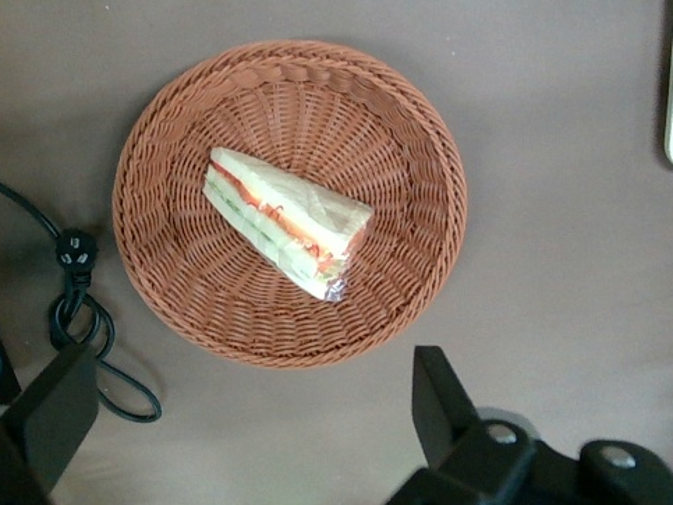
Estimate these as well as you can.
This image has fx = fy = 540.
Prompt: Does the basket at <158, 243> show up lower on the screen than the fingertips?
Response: No.

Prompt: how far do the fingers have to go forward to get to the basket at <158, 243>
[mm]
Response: The forward distance from the fingertips along the gripper's pointing direction to the basket at <158, 243> is 312 mm.

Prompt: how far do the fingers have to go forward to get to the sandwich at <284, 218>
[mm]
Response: The forward distance from the fingertips along the gripper's pointing direction to the sandwich at <284, 218> is 239 mm.

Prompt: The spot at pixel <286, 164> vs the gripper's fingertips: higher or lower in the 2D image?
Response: The spot at pixel <286, 164> is higher in the 2D image.

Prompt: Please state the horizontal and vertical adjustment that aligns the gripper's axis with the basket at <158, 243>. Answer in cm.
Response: To line the gripper up with the basket at <158, 243> in its own frame, it should move 11 cm left and 6 cm down.

